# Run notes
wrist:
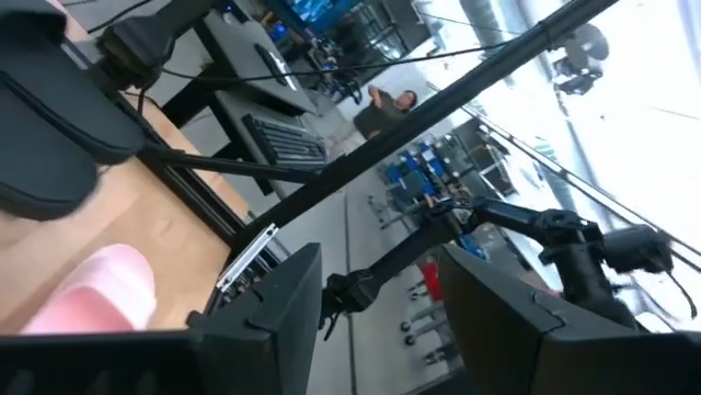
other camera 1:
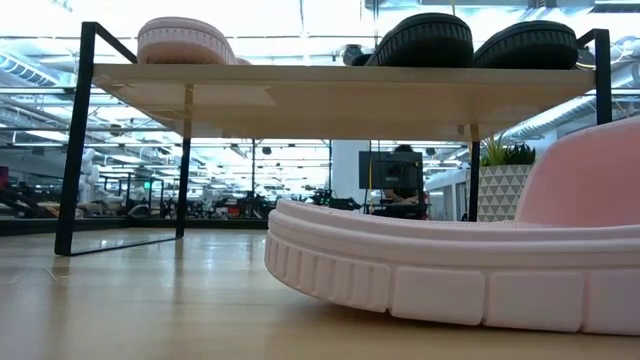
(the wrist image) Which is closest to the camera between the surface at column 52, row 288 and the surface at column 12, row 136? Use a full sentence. Of the surface at column 52, row 288 and the surface at column 12, row 136, the one in front from the camera's view is the surface at column 12, row 136.
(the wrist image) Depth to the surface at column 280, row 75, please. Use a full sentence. The camera is separated from the surface at column 280, row 75 by 119.3 centimetres.
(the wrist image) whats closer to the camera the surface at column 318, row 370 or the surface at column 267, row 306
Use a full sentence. Of the surface at column 267, row 306 and the surface at column 318, row 370, the one nearer the lens is the surface at column 267, row 306.
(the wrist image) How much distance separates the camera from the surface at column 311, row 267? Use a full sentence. From the lens, the surface at column 311, row 267 is about 8.6 centimetres away.
